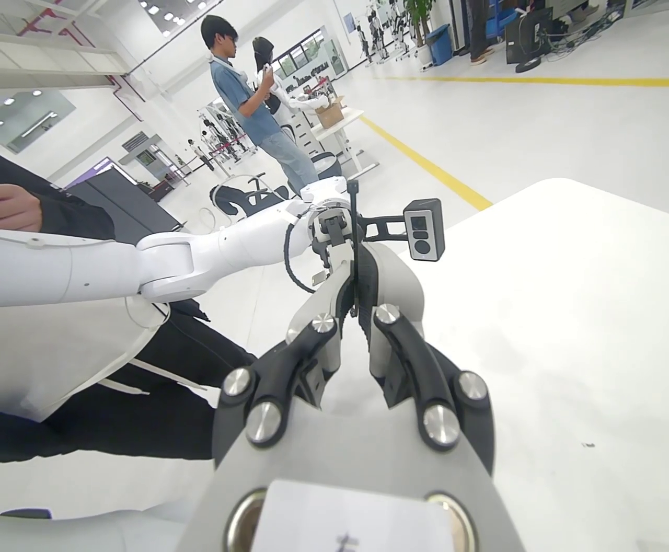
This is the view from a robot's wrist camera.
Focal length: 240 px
1. Farther one, pixel [140, 448] or pixel [356, 21]?
pixel [356, 21]
2. Where along the depth axis is pixel [189, 141], counting from the camera in m? No need to be exact. Just the number.
5.4
3. Where along the depth axis is pixel [580, 134], counting from the camera in m? No need to be exact. Just the number.
1.7
4. What's the spatial distance between pixel [571, 516] and pixel [356, 21] in m? No need to be exact. Just the number.
7.7
5. For the log: distance between pixel [157, 79] and pixel [140, 448] in m? No need to be exact. Just the number.
7.5
6. For my depth test, please say which of pixel [571, 516] and pixel [106, 260] is the farther object.
pixel [106, 260]
7. Give the depth of pixel [157, 79] relative to the camera. Use m. No need to be exact. Just the number.
5.2
